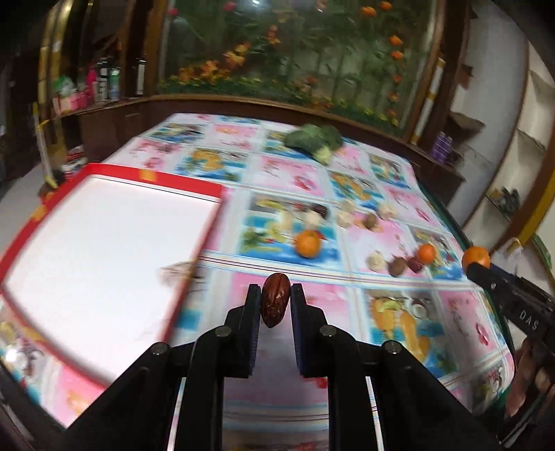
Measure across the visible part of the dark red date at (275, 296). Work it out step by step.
Real span: about 3.4 cm
Edge pixels: (272, 327), (278, 272)
Span in pixels = sqrt((278 - 272)^2 + (327 - 272)^2) = 55 px
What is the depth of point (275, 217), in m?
0.290
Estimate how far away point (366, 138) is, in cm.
119.6
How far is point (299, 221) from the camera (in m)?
0.292
